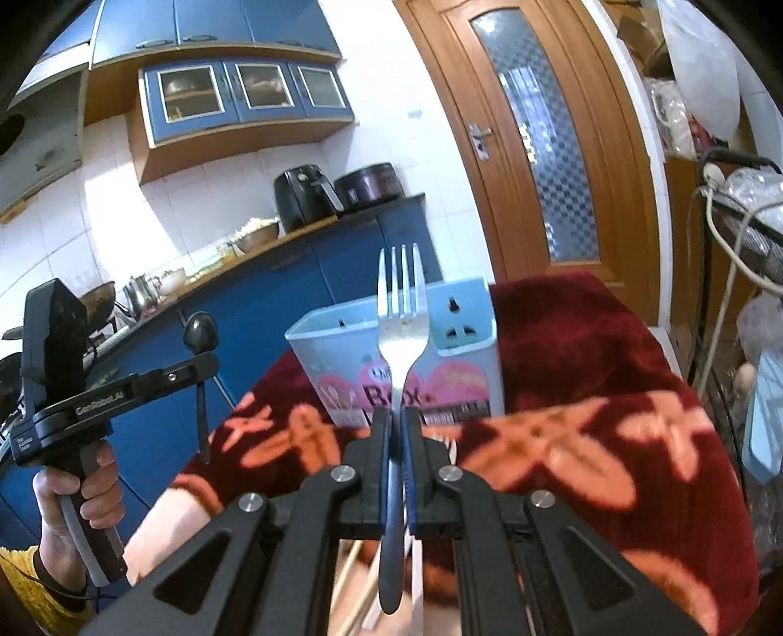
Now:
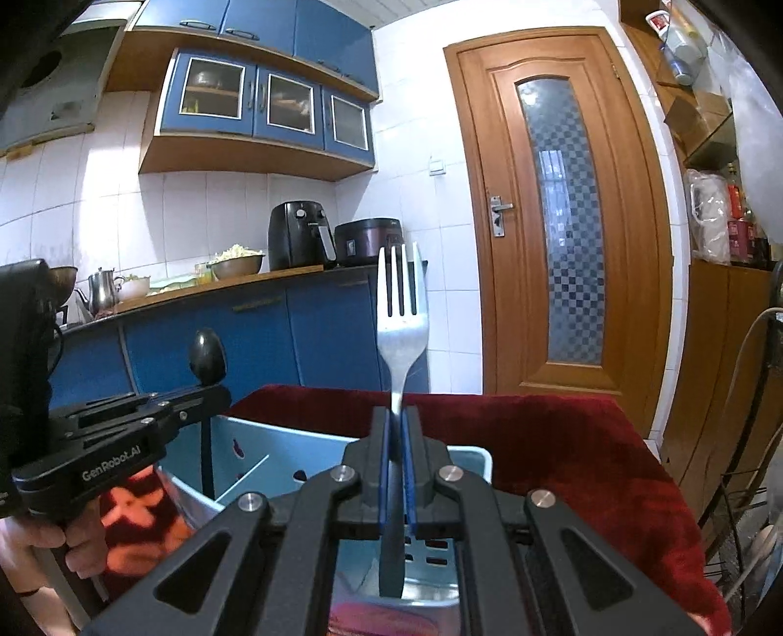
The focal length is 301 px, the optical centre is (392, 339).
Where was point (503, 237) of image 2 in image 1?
[488, 159]
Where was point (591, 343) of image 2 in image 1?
[587, 241]
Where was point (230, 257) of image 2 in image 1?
[251, 230]
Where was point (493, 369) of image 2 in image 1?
[504, 277]
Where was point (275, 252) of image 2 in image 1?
[286, 216]
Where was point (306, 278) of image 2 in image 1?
[323, 231]
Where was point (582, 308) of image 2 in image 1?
[573, 211]
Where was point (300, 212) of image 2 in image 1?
[301, 176]
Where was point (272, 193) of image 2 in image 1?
[267, 167]
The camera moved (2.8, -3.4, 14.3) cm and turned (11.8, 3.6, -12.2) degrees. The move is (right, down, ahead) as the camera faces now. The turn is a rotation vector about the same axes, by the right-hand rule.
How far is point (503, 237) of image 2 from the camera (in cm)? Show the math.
Same point in image 1: (488, 159)
Lens distortion: too large to triangulate
Depth ≈ 115.5 cm
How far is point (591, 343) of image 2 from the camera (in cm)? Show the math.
Same point in image 1: (587, 241)
Lens distortion: too large to triangulate
Depth ≈ 105.8 cm
